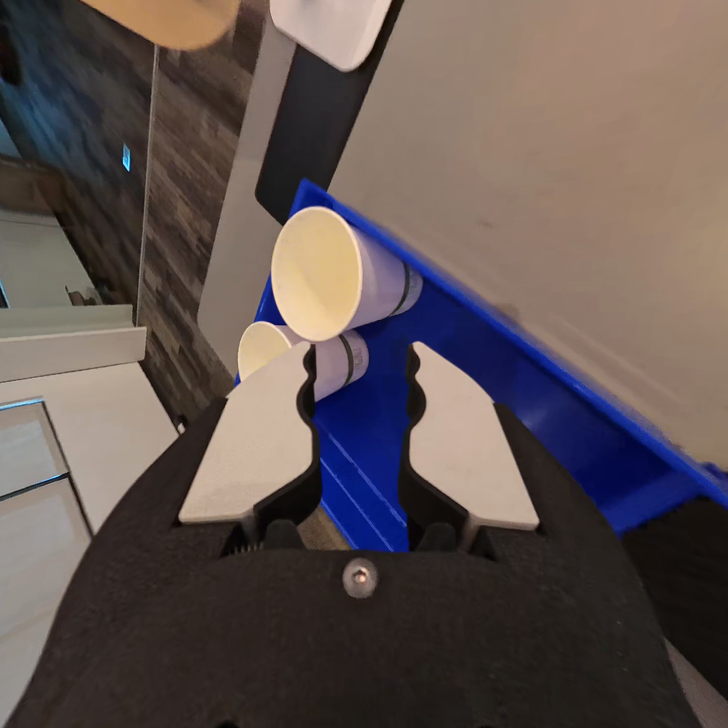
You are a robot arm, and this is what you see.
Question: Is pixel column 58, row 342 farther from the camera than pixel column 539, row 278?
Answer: yes

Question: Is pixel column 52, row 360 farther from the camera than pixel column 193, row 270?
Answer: yes

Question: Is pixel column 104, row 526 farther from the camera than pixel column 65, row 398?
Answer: no

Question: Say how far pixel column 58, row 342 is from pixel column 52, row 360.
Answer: 0.19 metres

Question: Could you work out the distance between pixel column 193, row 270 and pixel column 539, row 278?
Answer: 2.29 metres

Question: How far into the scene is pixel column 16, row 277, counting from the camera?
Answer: 3.00 metres

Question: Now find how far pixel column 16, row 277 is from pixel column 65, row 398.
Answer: 1.61 metres

